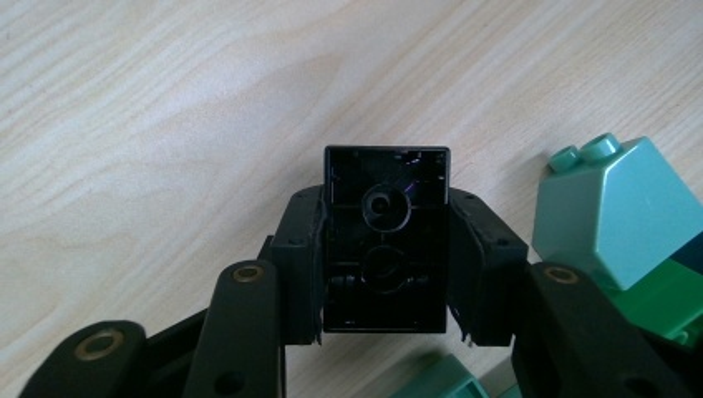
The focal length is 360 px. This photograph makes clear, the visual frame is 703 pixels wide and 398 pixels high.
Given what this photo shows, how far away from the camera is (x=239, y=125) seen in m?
0.126

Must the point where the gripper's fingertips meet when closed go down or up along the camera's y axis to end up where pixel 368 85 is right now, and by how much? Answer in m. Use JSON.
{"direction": "up", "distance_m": 0.048}

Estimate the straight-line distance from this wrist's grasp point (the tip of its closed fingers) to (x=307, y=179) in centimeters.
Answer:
3.1

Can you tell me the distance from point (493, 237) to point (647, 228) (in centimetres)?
5.2

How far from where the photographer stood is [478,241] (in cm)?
7.7

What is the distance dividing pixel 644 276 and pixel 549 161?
44mm

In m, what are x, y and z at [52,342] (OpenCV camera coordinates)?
(-0.101, 0.048, 0.120)

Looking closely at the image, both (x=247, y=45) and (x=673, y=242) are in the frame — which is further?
(x=247, y=45)

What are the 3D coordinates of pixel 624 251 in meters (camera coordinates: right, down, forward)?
(0.072, 0.014, 0.095)

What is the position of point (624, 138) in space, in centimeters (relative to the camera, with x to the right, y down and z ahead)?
(9.8, -2.2, 12.9)

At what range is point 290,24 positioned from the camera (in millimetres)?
129

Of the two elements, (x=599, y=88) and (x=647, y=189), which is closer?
(x=647, y=189)

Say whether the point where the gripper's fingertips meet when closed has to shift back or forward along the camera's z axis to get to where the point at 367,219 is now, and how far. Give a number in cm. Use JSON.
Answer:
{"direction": "back", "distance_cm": 2.1}

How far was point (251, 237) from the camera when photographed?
0.123 meters

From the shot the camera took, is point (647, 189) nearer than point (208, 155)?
Yes

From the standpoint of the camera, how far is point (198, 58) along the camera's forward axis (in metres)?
0.127

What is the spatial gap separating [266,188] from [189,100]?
0.136 feet

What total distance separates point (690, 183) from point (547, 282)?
0.106 meters

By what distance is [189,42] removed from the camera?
12.8cm

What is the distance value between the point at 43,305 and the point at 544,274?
0.152 metres

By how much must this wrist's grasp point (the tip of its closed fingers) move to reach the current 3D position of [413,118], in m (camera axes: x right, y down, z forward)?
(0.012, -0.036, 0.014)

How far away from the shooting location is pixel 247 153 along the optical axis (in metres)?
0.125

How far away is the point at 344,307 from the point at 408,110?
7.2 centimetres

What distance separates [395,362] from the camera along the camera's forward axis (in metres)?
0.122

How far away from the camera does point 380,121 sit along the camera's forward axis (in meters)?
0.127
